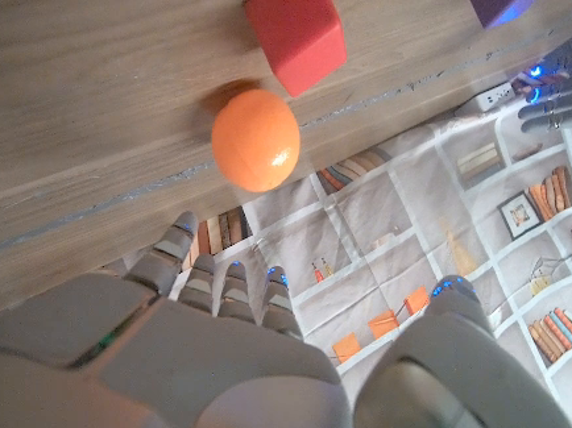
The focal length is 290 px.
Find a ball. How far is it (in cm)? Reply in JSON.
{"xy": [256, 137], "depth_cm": 21.4}
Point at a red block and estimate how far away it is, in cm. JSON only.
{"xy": [295, 37], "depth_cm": 15.1}
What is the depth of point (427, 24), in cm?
28.1
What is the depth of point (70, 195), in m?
0.25
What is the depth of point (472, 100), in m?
0.74
